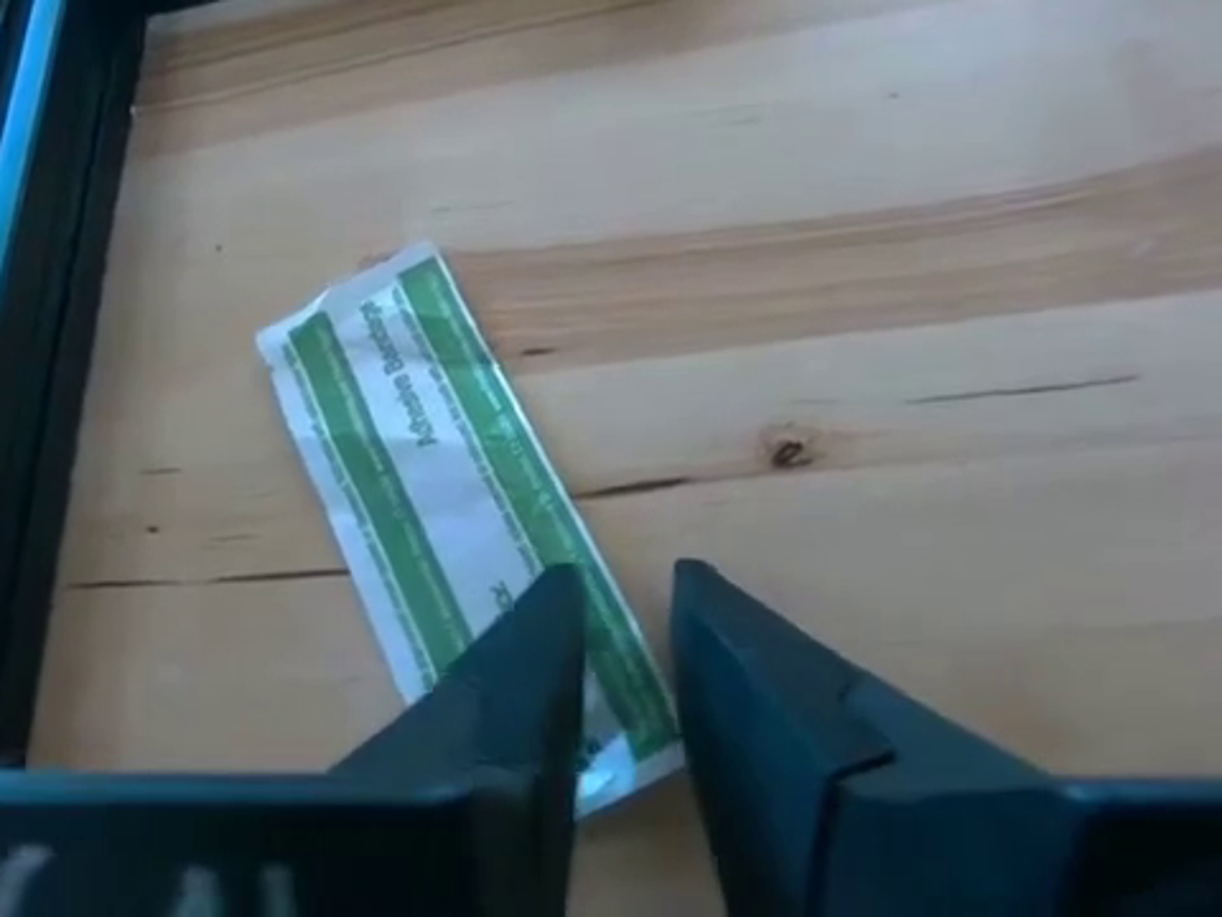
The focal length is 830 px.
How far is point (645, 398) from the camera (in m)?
0.110
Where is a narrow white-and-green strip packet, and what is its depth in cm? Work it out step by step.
Pixel: (456, 520)
Edge pixels: (365, 600), (566, 496)
Size in the image = sqrt((566 - 365)**2 + (600 - 496)**2) = 226 px
True size ~ 3.1 cm
Distance from the camera = focal length * true size / size in the image = 830 * 3.1 / 226 = 11.4 cm
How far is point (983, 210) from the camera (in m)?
0.107
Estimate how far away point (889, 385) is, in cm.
10.3
